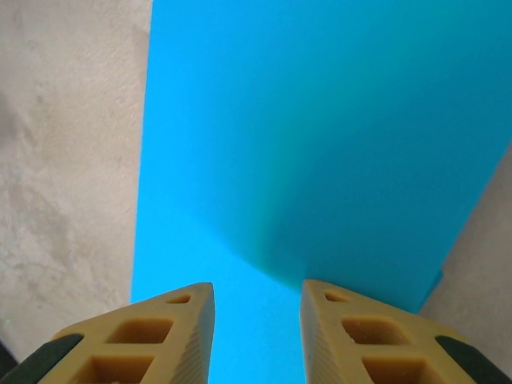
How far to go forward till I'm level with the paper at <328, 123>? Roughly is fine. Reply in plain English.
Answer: The paper lies ahead of the gripper tips, along the gripper axis, by 1 centimetre.
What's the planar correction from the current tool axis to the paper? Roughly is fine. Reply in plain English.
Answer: For the TCP to aim directly at the paper, the required in-plane correction is 2 centimetres to the right and 5 centimetres up.
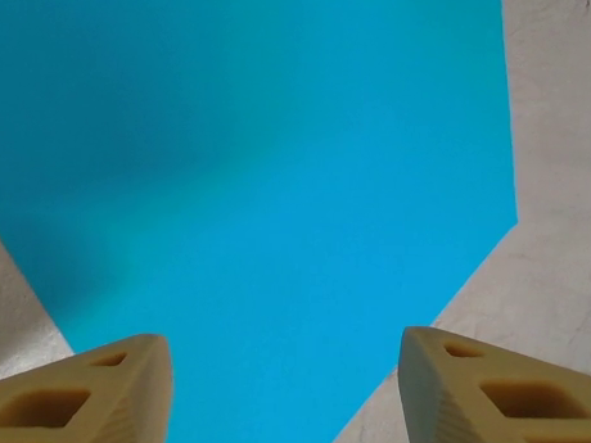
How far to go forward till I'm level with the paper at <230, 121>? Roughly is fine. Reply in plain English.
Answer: The paper at <230, 121> lies ahead of the gripper tips, along the gripper axis, by 5 centimetres.
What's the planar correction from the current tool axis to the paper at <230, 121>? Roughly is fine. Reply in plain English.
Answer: For the TCP to aim directly at the paper at <230, 121>, the required in-plane correction is 1 centimetre to the left and 3 centimetres up.
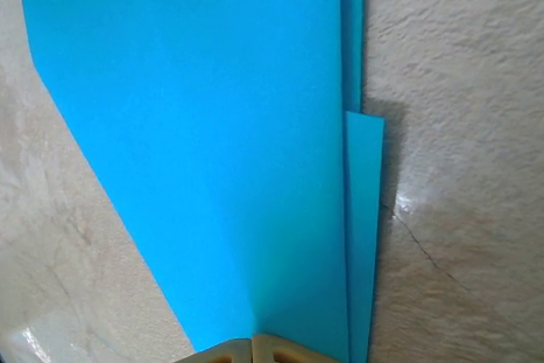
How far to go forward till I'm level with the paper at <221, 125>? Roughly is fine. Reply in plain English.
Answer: The paper at <221, 125> lies ahead of the gripper tips, along the gripper axis, by 1 centimetre.
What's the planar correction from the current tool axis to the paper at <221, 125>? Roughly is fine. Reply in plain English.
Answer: For the TCP to aim directly at the paper at <221, 125>, the required in-plane correction is 1 centimetre to the left and 5 centimetres up.
